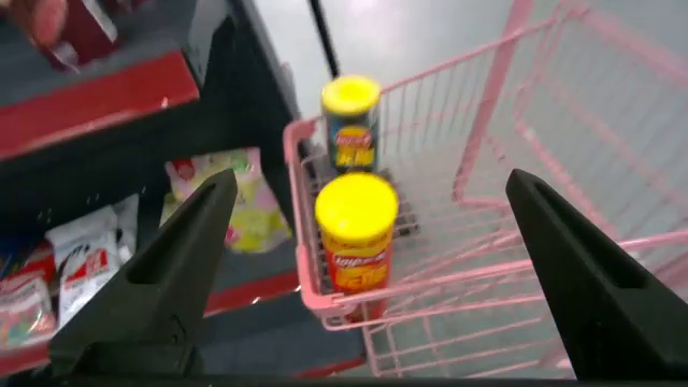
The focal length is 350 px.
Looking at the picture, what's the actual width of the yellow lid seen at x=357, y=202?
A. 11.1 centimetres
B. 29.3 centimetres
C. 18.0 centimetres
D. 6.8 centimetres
D. 6.8 centimetres
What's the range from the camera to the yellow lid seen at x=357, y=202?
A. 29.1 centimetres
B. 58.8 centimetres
A. 29.1 centimetres
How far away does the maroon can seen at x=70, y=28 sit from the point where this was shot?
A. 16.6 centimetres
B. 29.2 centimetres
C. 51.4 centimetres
B. 29.2 centimetres
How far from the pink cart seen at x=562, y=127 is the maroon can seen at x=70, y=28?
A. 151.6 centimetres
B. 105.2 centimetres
A. 151.6 centimetres
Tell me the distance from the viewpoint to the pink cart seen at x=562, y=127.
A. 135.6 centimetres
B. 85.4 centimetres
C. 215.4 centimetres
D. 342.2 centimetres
A. 135.6 centimetres
